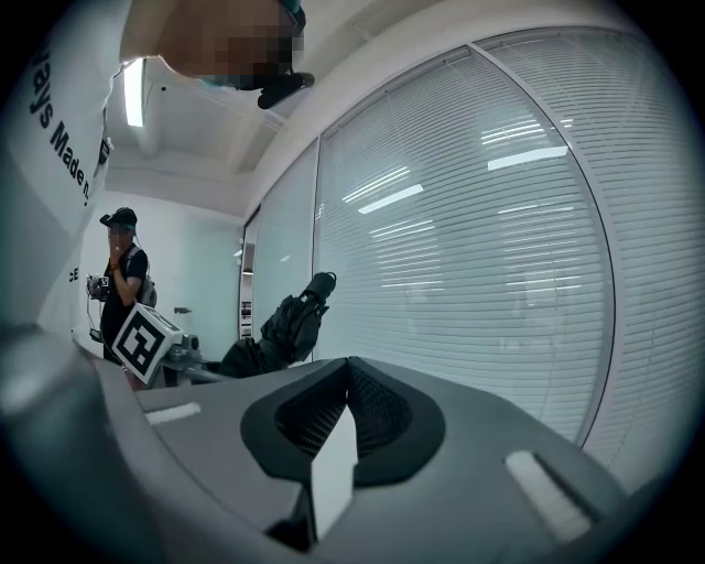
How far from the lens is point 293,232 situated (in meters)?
1.261

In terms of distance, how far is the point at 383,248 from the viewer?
0.693 metres

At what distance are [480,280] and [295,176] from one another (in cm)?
165.6

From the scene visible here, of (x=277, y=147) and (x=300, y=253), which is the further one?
(x=277, y=147)

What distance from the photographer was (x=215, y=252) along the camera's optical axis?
2.432m

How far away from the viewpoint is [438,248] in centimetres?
54.1

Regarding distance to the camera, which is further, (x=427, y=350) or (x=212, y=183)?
(x=212, y=183)

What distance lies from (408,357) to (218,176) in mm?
4216

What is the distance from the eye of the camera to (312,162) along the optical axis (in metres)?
1.217

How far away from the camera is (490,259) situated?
16.73 inches

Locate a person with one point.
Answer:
(122, 288)

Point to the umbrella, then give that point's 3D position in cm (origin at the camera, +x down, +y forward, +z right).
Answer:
(281, 325), at (6.7, 22.9, -10.4)

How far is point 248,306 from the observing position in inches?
110.62

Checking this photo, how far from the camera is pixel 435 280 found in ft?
1.773

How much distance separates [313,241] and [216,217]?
281.7 centimetres

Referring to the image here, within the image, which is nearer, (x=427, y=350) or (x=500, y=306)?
(x=500, y=306)

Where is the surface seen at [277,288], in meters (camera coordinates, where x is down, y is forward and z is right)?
(0.074, 1.385, -0.661)

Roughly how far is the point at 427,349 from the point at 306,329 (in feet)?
1.568

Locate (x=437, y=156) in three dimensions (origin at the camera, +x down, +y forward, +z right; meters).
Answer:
(-0.500, 0.543, 0.347)
